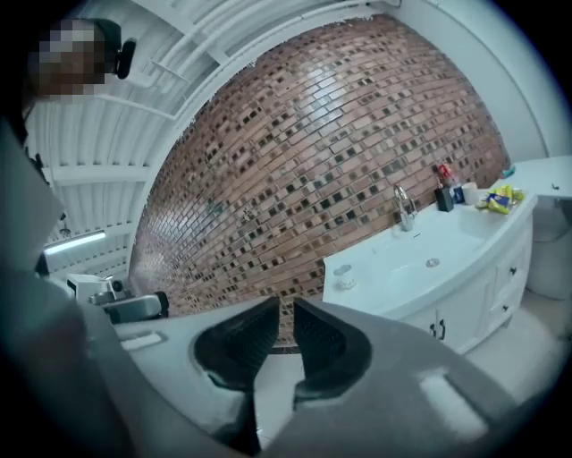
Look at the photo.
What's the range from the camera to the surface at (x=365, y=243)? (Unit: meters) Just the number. 0.694
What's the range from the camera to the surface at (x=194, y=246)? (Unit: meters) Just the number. 1.157
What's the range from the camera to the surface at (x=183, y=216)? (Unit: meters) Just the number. 1.135
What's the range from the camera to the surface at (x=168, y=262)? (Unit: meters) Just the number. 1.423
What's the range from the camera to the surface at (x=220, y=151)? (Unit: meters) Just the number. 0.880
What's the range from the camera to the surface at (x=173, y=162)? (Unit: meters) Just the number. 1.075
